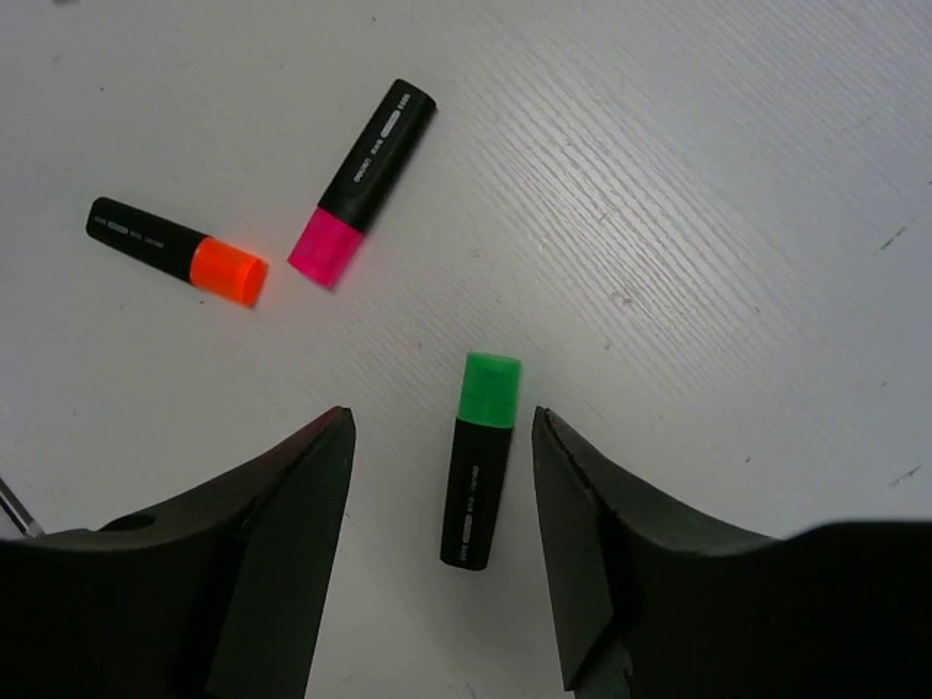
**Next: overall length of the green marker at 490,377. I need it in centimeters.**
10.4 cm.

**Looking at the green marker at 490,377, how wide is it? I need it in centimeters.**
2.6 cm.

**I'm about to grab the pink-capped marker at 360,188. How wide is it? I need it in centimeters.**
2.5 cm.

